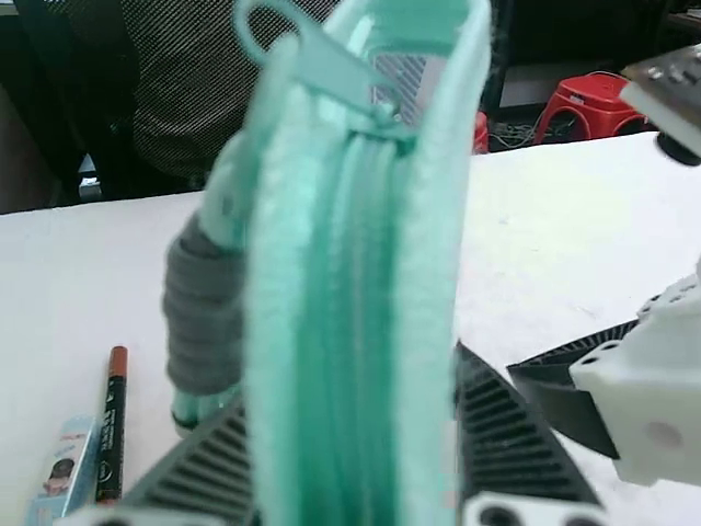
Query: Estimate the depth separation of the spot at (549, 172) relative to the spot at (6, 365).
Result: Approximately 21.1 cm.
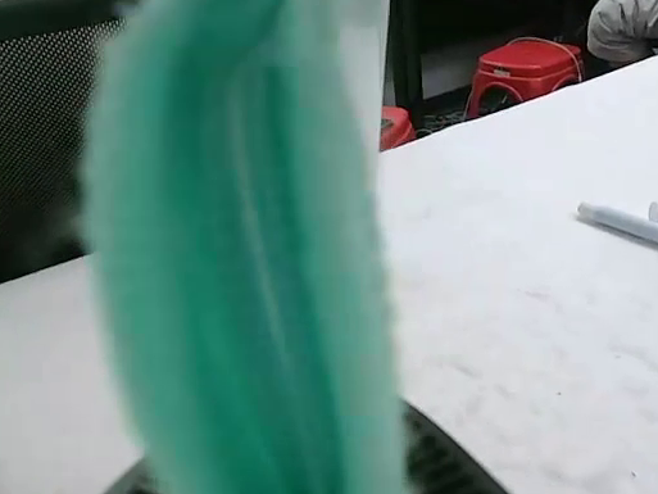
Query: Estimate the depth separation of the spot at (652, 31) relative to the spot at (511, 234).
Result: Approximately 105.9 cm.
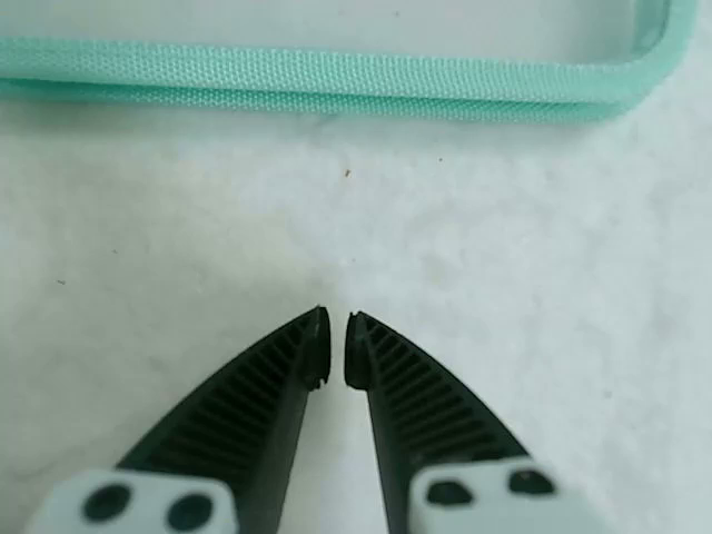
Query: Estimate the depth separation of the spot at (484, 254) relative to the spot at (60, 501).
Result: Approximately 8.1 cm.
